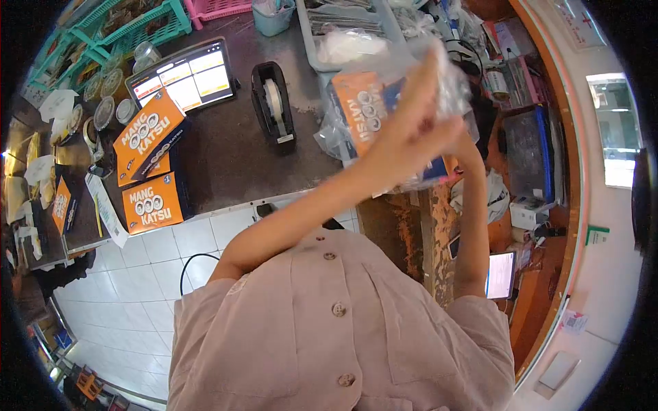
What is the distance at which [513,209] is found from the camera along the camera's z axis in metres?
0.708

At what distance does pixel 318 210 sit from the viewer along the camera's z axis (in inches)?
8.44

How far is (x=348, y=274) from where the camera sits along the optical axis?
219 mm

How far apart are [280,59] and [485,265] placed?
0.661 metres

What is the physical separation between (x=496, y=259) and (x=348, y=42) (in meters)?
0.929

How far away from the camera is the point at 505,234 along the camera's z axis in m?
0.739

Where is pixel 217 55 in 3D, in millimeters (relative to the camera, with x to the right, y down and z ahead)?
(-226, -306, 315)

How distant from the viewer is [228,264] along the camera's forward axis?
0.815 feet

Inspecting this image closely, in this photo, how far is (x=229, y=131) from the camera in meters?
0.435

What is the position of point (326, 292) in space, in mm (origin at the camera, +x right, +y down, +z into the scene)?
(1, 87, 193)

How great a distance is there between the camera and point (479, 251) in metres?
0.282

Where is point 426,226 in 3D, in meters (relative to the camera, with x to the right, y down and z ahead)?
(0.333, 0.076, 0.642)

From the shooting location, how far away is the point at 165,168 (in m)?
0.347

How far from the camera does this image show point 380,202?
129.0 centimetres
